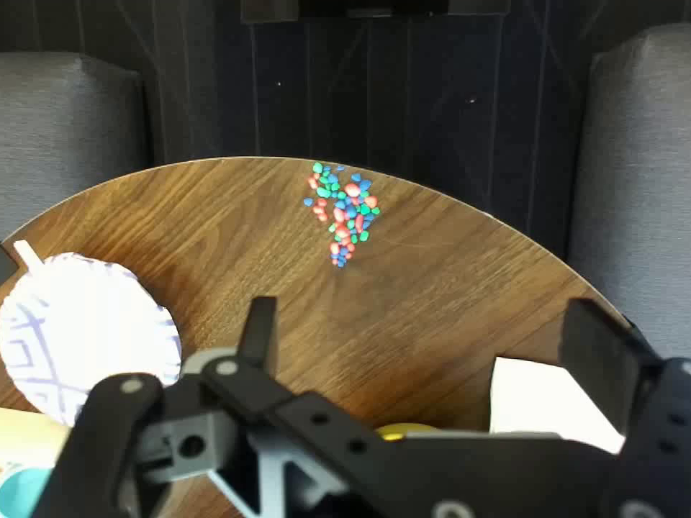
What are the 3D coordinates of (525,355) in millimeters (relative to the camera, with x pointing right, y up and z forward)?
(139, -75, 418)

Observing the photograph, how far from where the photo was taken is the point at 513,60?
43.01 inches

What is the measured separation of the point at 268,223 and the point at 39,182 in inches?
27.03

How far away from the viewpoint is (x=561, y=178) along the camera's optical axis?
44.44 inches

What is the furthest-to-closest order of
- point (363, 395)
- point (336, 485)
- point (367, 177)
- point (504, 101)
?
1. point (504, 101)
2. point (363, 395)
3. point (367, 177)
4. point (336, 485)

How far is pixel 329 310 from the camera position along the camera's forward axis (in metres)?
0.42

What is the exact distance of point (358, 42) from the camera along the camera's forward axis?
1118 mm

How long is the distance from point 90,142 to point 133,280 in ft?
2.00

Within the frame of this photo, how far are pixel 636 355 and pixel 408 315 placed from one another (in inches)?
11.52

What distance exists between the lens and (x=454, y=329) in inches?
16.49

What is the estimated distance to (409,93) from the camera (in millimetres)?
1129

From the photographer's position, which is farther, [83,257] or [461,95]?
[461,95]

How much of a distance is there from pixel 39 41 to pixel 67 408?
107.4cm

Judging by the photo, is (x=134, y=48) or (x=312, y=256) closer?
(x=312, y=256)

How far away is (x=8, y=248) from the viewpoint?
43.9 centimetres

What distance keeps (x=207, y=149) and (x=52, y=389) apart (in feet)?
2.79

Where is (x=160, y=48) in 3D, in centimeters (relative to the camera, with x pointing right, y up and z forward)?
(-41.1, 46.8, 115.6)

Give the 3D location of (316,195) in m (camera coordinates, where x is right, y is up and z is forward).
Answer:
(-0.023, 0.049, 0.404)

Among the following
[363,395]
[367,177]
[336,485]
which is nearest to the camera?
[336,485]

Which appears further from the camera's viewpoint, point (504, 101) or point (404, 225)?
point (504, 101)

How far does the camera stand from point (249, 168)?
15.93 inches

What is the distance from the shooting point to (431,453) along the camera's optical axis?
90mm

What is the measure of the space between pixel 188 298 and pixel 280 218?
0.11 metres
